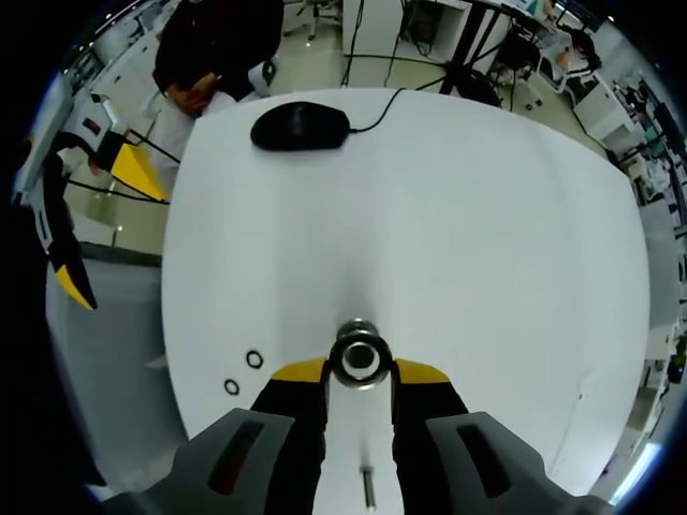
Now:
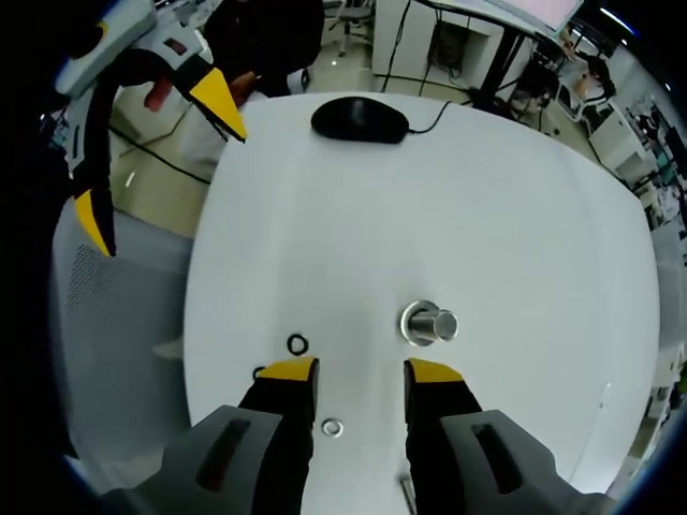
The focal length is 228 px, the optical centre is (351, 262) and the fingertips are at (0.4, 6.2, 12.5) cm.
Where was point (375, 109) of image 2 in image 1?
[314, 114]
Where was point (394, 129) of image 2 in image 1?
[334, 132]
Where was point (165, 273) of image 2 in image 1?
[142, 301]
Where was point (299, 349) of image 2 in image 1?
[257, 363]
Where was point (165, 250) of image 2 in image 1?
[138, 283]
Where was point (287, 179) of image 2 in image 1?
[230, 201]
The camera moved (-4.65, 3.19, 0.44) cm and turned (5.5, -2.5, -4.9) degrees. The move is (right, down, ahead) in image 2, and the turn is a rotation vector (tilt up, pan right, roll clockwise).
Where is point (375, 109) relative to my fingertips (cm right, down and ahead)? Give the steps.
In image 1: (314, 114)
Lens distortion: too large to triangulate
Estimated depth ≈ 21.2 cm
Right of the camera ≈ 2.7 cm
Down from the camera ≈ -17.0 cm
From the fingertips = (right, down, depth) - fingertips = (2.7, -17.0, 21.2) - (0.4, 6.2, 12.5) = (2.3, -23.2, 8.7) cm
If I closed now, would that point be between the fingertips? no
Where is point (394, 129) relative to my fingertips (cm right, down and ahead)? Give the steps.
In image 1: (334, 132)
Lens distortion: too large to triangulate
Estimated depth ≈ 21.8 cm
Right of the camera ≈ 4.8 cm
Down from the camera ≈ -14.7 cm
From the fingertips = (right, down, depth) - fingertips = (4.8, -14.7, 21.8) - (0.4, 6.2, 12.5) = (4.4, -20.9, 9.3) cm
If I closed now, would that point be between the fingertips? no
